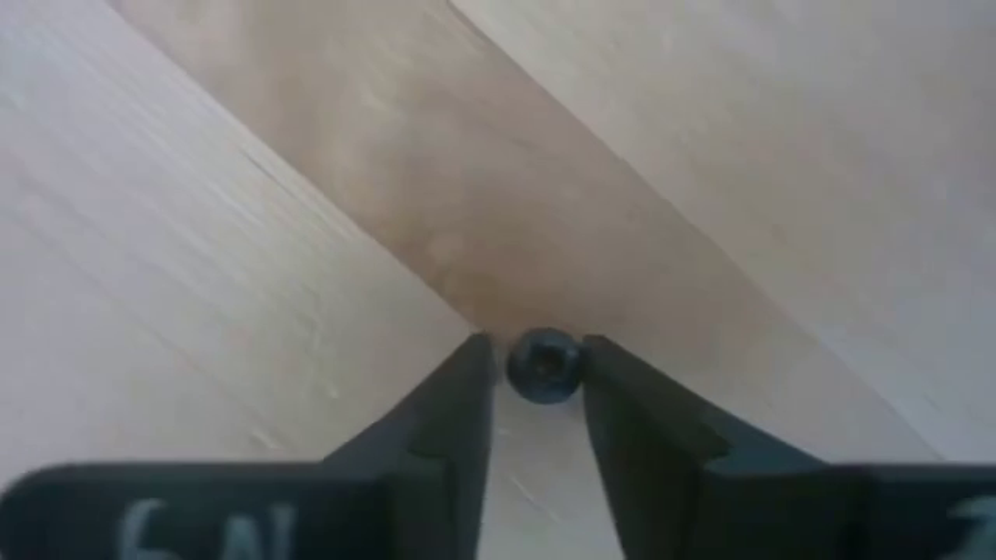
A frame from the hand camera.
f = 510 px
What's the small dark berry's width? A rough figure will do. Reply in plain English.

The real-world width of the small dark berry is close to 14 millimetres.

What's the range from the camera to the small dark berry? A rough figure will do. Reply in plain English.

From the viewpoint of this photo, the small dark berry is 94 millimetres away.

